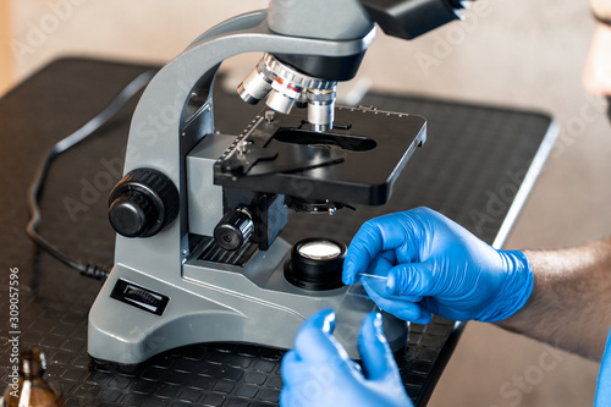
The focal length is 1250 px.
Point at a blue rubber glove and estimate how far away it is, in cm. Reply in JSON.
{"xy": [436, 269], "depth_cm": 85.1}
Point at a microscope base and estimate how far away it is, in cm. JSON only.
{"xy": [218, 309], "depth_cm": 85.0}
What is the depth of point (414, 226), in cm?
86.4
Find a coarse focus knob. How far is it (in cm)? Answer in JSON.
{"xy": [143, 203], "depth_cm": 81.4}
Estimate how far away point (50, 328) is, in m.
0.876
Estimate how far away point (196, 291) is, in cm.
85.2
